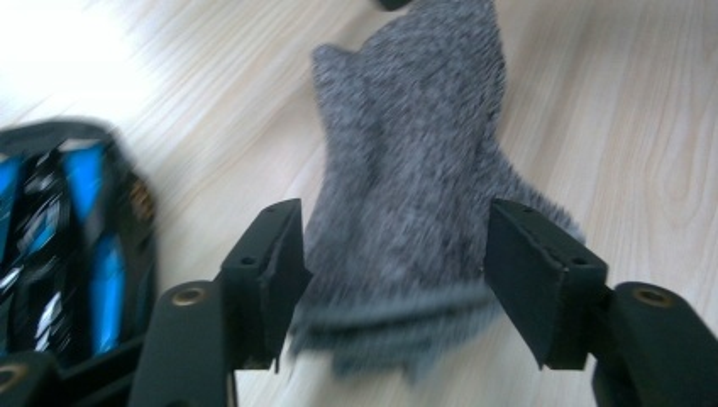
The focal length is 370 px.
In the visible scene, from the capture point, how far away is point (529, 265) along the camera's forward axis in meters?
0.077

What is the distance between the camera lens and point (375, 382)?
0.135m

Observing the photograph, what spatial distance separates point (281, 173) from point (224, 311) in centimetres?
11.4

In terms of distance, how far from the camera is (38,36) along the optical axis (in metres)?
0.208

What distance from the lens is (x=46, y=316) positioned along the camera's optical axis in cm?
11.3

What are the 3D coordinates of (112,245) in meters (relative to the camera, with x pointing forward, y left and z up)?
(0.130, 0.088, -0.015)

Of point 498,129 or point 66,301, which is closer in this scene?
point 66,301

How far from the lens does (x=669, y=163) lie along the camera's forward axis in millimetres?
179

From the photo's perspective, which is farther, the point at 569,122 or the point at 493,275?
the point at 569,122

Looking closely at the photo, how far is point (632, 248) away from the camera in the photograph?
160 mm

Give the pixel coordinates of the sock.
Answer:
(407, 170)

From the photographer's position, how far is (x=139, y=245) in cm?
14.3

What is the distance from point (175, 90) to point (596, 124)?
0.723 ft

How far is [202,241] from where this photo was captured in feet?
0.515

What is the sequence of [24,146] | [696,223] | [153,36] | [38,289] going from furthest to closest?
[153,36] > [696,223] > [24,146] > [38,289]

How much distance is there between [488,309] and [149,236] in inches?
5.27

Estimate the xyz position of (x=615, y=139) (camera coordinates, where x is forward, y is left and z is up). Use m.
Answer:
(0.185, -0.130, 0.032)

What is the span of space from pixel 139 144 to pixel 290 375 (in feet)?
0.426
